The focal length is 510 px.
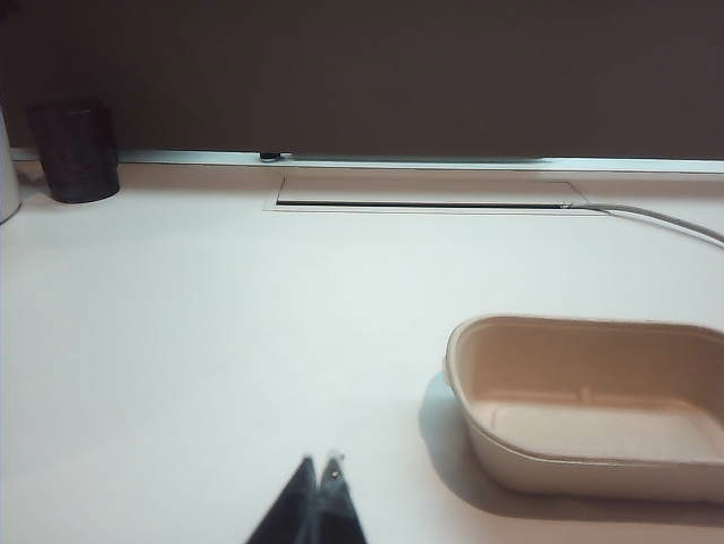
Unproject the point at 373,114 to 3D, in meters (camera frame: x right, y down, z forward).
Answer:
(0.016, -0.204, 0.668)

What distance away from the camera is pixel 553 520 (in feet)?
0.83

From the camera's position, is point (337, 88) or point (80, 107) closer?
point (80, 107)

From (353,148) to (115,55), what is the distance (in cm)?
31.0

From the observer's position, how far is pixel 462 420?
0.31 metres

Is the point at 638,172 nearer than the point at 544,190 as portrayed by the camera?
No

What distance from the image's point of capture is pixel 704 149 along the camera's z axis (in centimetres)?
68.3

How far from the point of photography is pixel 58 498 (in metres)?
0.26

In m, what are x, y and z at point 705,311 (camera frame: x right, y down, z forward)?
(0.281, 0.033, 0.419)

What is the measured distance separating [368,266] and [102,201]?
335 mm

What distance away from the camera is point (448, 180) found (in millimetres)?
682

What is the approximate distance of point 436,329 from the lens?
39.2 centimetres

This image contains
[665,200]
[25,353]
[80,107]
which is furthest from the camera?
[665,200]

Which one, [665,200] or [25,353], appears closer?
[25,353]

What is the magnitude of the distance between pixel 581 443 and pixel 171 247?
39.4cm

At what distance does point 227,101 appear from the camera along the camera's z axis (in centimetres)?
66.5

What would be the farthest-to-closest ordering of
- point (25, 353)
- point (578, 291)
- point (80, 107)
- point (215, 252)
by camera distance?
point (80, 107) → point (215, 252) → point (578, 291) → point (25, 353)

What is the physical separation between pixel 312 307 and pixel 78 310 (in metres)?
0.18

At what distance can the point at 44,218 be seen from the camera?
0.56 meters

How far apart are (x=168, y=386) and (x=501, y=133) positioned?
528 mm

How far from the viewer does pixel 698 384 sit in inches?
12.42

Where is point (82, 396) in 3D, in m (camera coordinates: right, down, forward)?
(-0.174, 0.078, 0.325)

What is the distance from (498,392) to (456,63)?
1.485 ft
